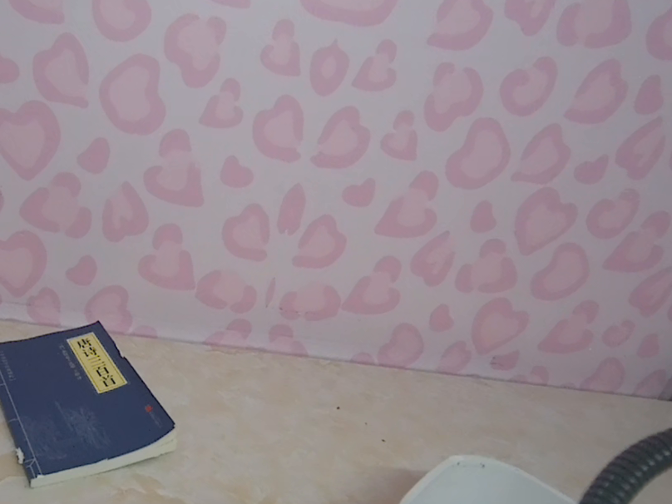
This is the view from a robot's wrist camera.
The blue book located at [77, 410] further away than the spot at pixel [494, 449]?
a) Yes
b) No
b
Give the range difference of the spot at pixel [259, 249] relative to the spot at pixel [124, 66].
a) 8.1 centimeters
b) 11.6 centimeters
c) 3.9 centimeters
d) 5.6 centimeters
b
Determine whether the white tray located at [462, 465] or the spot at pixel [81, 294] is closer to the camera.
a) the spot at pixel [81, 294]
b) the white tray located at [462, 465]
b
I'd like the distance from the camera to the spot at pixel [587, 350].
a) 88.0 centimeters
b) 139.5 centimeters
a
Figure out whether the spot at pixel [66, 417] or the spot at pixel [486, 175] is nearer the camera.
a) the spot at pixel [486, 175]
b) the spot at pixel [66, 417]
b
